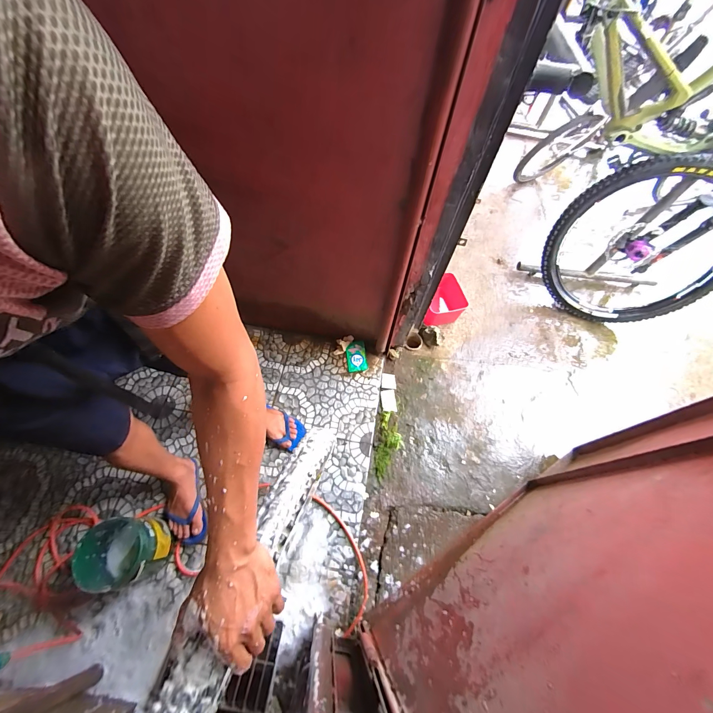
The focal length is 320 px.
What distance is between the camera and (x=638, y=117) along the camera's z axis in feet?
3.32

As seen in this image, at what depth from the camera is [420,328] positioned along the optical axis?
1405mm

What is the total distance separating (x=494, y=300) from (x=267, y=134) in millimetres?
1255

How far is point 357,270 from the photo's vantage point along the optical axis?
974 millimetres

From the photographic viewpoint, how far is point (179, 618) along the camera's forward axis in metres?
0.37

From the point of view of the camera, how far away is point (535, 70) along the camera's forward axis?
24.17 inches

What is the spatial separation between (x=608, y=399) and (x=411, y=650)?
1.38 m

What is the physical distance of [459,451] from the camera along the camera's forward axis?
3.972ft

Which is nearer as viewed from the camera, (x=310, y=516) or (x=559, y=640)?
(x=559, y=640)

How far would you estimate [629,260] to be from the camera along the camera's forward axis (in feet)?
4.48

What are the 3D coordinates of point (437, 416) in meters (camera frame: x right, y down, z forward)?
(0.328, 0.243, 1.274)

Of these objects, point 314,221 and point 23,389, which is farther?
point 314,221

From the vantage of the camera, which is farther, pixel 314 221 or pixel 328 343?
pixel 328 343

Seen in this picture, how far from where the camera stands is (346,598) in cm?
95.9

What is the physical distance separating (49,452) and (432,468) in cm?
138.5

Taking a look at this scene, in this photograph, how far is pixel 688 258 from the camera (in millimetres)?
1563

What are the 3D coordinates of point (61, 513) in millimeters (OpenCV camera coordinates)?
(-908, 483, 973)

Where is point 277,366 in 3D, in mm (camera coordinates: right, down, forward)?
(-318, 42, 1280)

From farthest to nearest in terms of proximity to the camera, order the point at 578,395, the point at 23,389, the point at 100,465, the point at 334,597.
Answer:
1. the point at 578,395
2. the point at 100,465
3. the point at 334,597
4. the point at 23,389

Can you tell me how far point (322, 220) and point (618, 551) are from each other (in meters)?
0.89

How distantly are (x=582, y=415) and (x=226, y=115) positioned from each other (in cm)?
159.9

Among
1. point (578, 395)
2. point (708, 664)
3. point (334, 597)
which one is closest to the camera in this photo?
point (708, 664)

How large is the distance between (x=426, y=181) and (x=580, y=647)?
78.3 centimetres
